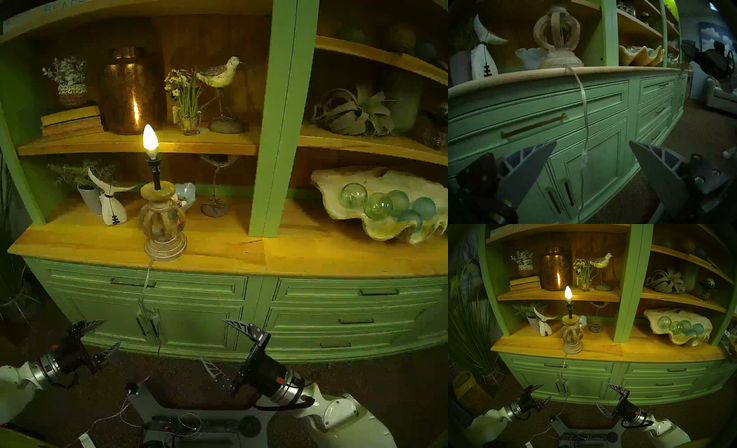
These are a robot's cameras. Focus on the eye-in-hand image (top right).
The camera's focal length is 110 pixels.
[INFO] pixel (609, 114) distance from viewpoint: 18 inches
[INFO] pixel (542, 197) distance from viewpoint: 13 inches
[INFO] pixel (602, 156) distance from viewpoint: 19 inches
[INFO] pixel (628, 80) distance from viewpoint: 19 inches
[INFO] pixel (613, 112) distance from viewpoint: 18 inches
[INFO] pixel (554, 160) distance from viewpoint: 13 inches
